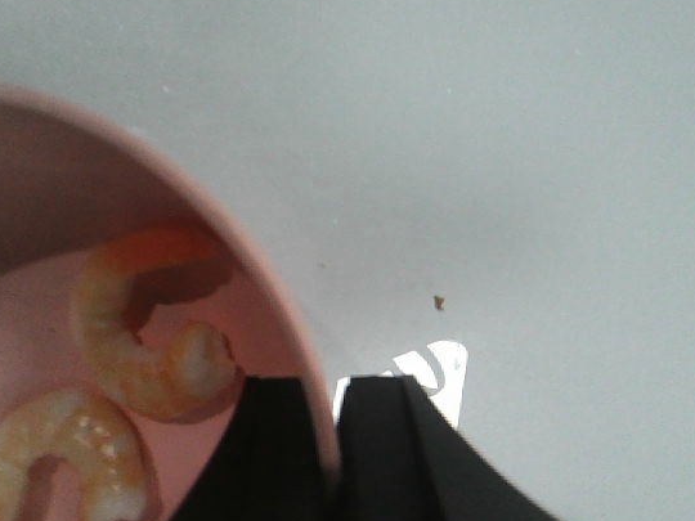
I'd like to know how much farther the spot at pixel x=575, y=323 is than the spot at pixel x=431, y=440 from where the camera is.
8.1 centimetres.
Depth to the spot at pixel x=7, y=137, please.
12.0 centimetres.
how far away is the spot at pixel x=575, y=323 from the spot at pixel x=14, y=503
15.1 centimetres.
